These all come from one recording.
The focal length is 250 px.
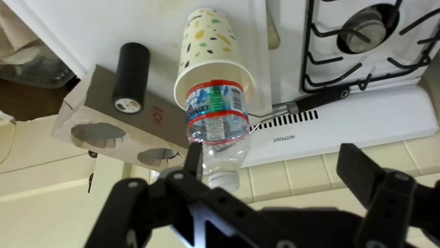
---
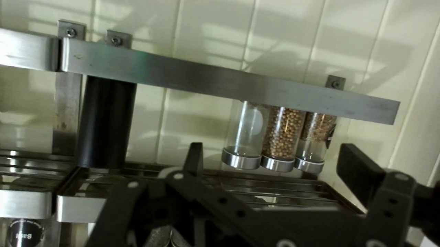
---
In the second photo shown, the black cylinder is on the left.
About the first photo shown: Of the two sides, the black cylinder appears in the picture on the left.
